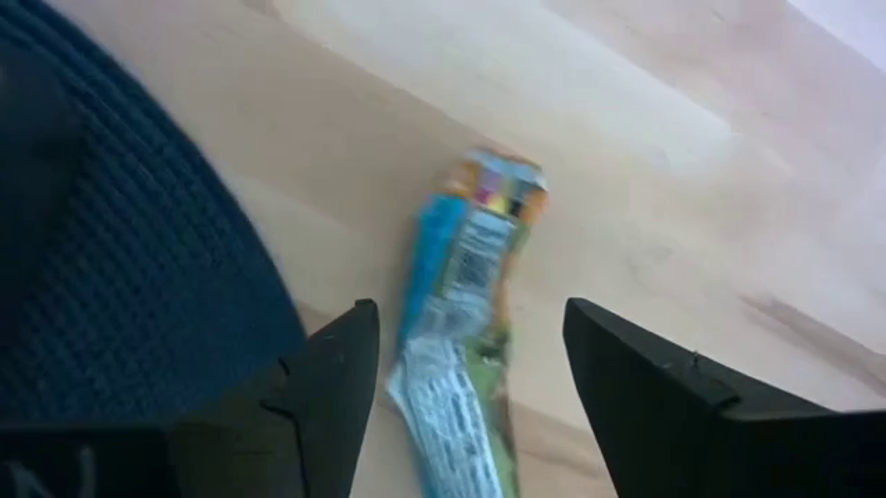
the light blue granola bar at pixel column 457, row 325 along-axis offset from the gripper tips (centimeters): 1.7
